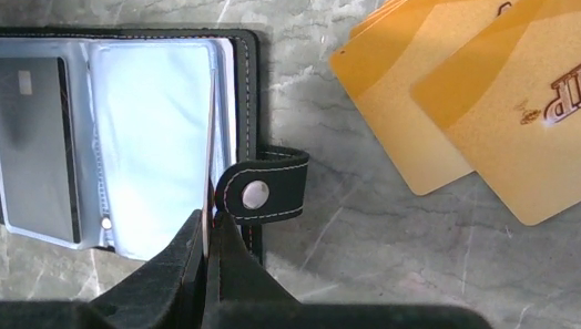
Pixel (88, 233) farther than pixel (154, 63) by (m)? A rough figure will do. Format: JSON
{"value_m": 0.04}
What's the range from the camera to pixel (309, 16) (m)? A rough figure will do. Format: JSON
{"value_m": 0.16}
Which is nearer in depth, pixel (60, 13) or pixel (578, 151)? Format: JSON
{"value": "pixel (578, 151)"}
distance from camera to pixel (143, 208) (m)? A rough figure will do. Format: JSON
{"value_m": 0.20}
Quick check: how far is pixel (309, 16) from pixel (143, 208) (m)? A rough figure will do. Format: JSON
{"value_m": 0.11}
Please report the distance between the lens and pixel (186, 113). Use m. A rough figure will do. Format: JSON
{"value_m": 0.18}
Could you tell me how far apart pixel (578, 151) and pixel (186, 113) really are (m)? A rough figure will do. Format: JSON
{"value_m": 0.12}
